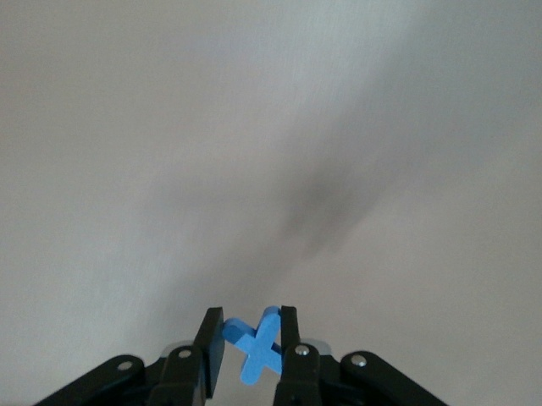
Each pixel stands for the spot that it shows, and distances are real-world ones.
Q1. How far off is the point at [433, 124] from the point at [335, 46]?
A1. 0.080 meters

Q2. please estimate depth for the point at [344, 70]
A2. 0.206 meters

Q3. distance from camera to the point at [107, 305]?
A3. 0.243 meters

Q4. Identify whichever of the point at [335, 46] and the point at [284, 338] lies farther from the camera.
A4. The point at [335, 46]

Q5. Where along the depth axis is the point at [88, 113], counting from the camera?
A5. 0.214 meters

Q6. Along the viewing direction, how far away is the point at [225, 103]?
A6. 0.211 meters

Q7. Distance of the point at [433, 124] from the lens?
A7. 0.211 meters

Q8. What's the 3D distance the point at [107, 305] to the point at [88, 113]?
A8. 0.139 meters

